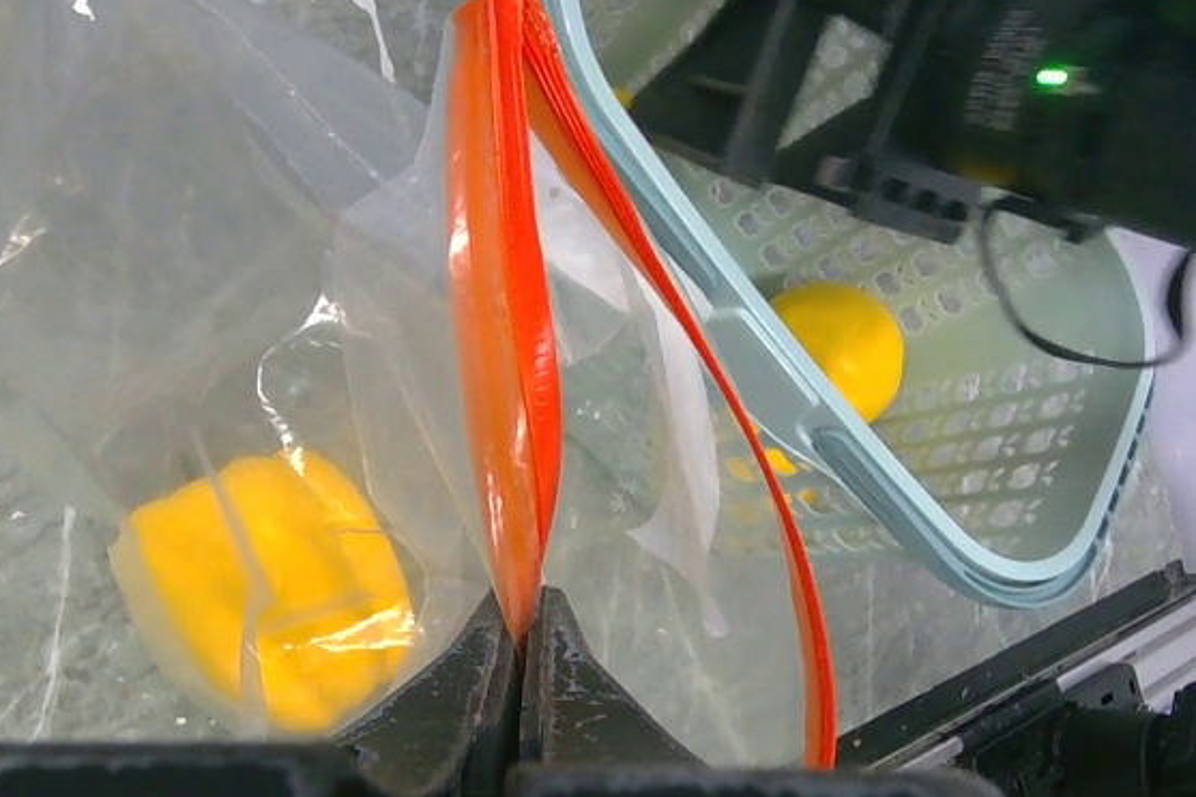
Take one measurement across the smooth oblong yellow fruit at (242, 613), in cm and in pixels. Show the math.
Actual size ≈ 9.4 cm
Endpoints: (152, 657), (390, 541)
Apparent size = sqrt((390 - 152)^2 + (657 - 541)^2) = 265 px
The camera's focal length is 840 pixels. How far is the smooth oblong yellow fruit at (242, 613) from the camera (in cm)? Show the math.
Distance from the camera = focal length * actual size / apparent size = 840 * 9.4 / 265 = 29.8 cm
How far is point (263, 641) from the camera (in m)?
0.270
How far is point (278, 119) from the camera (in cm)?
36.2
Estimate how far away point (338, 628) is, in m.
0.280
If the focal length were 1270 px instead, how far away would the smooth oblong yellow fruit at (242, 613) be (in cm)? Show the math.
Distance from the camera = focal length * actual size / apparent size = 1270 * 9.4 / 265 = 45.0 cm
